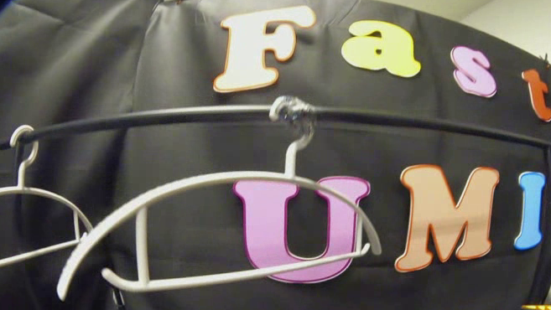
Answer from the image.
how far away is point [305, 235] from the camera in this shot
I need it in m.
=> 0.610 m
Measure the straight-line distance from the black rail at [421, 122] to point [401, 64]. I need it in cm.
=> 50.1 cm
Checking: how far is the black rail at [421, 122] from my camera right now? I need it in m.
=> 0.264 m
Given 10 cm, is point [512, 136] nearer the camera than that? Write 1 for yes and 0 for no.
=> 0
